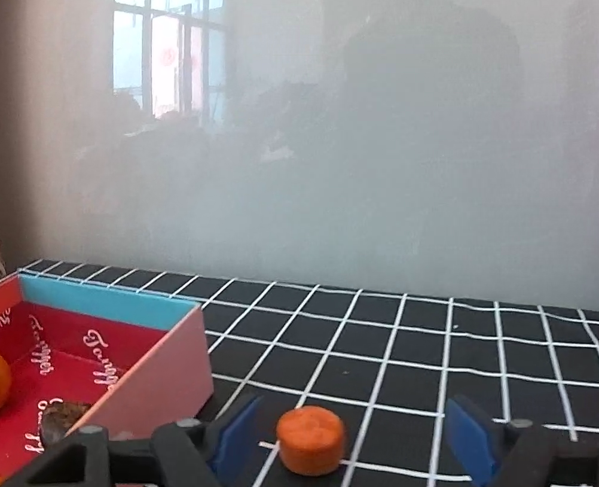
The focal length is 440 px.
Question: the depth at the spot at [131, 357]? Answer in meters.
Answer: around 0.258 meters

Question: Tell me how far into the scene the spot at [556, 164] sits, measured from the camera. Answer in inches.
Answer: around 13.0 inches

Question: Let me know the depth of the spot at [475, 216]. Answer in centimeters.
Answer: around 36.6 centimeters

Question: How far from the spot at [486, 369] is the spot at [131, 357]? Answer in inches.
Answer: around 8.8 inches

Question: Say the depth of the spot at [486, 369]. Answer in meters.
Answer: around 0.256 meters

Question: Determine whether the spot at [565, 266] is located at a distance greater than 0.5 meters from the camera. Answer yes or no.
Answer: no

